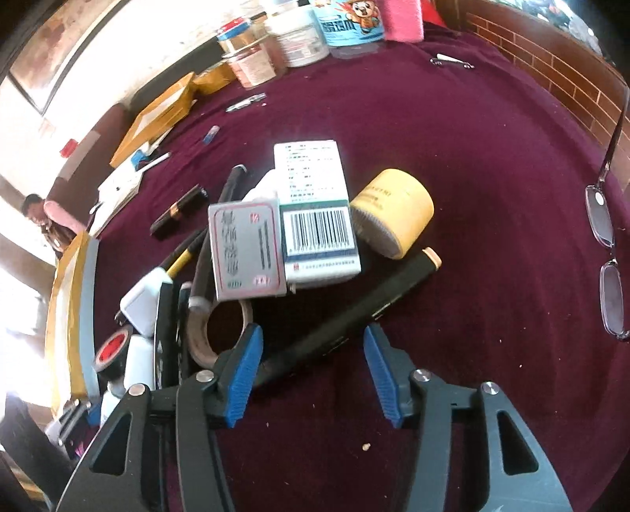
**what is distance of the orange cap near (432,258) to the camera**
12.2 centimetres

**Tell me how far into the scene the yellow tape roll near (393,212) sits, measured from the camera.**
10.8 centimetres

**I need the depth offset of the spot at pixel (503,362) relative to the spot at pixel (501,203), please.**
-3.3 centimetres

